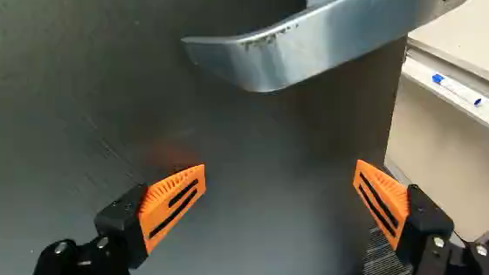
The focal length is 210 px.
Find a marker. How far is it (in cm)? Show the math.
Pixel: (451, 85)
Opposite edges: (433, 75), (481, 102)
Size in pixels = sqrt((481 - 433)**2 + (102 - 75)**2) = 55 px
True size ~ 12.2 cm
Distance from the camera = focal length * true size / size in pixels = 210 * 12.2 / 55 = 46.6 cm
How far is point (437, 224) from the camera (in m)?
0.11
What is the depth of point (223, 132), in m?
0.16
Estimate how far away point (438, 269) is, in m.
0.09
